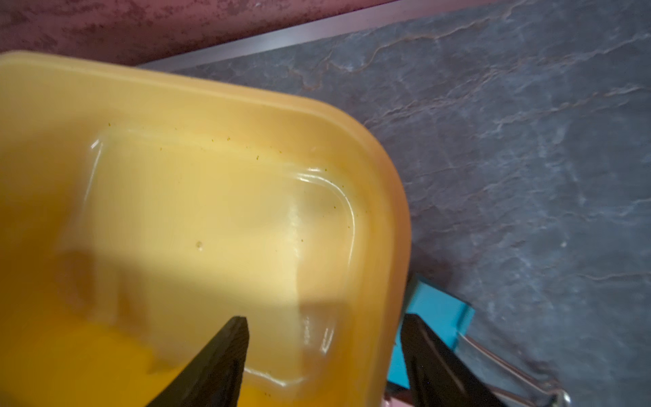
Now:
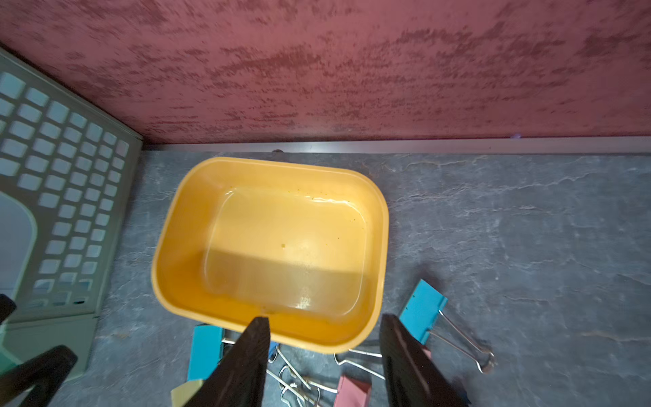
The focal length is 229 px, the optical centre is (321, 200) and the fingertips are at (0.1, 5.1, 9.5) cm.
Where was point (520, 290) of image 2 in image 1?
[612, 260]
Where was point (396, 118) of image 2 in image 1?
out of view
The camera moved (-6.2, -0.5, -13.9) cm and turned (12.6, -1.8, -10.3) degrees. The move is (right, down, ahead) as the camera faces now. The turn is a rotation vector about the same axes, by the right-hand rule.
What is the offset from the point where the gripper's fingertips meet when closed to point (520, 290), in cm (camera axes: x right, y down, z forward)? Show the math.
Same point in image 1: (612, 260)
Lens distortion: small
Corrected for the turn = (612, 260) rotated by (-12.6, 1.8, 10.3) degrees = (646, 385)
Parallax in x = 646 - 520 = 126 px
Pixels from centre = 646 - 321 = 325 px
Depth = (focal length * move right - pixels from centre * move ahead) / parallax = (229 * (-6.2) - 325 * (-13.9)) / 126 = (-1419.8 - (-4517.5)) / 126 = 3097.7 / 126 = 24.6 cm
Right of the camera: about 21.6 cm
Down from the camera: about 9.0 cm
Offset = (right, down, depth) - fingertips = (21.6, 9.0, 24.6) - (0.1, 5.1, 9.5) = (21.5, 3.9, 15.1) cm
If I closed now, would that point be between the fingertips? no
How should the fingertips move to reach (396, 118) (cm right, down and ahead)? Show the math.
Same point in image 1: out of view, so can't triangulate
Estimated depth: about 29.0 cm
Right of the camera: about 9.5 cm
Down from the camera: about -9.7 cm
Offset = (right, down, depth) - fingertips = (9.5, -9.7, 29.0) - (0.1, 5.1, 9.5) = (9.4, -14.8, 19.5) cm
If I closed now, would that point be between the fingertips? no
